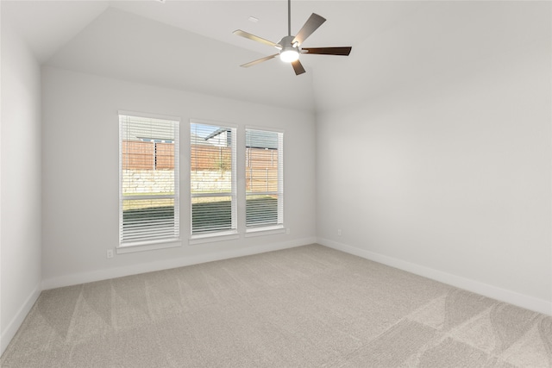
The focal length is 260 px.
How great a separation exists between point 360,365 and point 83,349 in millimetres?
2251

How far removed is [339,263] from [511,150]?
9.08ft

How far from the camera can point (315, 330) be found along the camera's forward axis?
245 cm

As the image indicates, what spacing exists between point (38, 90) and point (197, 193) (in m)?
2.44

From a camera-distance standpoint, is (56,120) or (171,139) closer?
(56,120)

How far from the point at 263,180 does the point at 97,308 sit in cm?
328

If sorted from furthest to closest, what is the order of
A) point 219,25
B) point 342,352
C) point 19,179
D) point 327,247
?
point 327,247 > point 219,25 > point 19,179 > point 342,352

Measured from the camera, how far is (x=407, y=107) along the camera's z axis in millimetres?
4023

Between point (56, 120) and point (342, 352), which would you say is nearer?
point (342, 352)

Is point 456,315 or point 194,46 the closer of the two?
point 456,315

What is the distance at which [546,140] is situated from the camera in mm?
2719

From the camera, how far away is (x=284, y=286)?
11.5 feet

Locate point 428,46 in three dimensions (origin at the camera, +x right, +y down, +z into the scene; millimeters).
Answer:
(1955, -1773, 3355)

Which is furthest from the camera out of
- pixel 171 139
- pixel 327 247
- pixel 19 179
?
pixel 327 247

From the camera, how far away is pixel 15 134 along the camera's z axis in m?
2.48

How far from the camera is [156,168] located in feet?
13.7

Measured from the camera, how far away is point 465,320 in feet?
8.52

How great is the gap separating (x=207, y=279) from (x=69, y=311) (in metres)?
1.55

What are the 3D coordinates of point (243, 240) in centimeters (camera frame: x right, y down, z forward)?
(-61, 108, 495)

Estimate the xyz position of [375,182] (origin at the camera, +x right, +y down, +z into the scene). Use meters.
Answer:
(1.74, -0.03, 4.57)

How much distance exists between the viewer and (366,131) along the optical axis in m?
4.70

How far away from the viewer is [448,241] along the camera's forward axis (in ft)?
11.6

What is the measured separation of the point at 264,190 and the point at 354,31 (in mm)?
3104
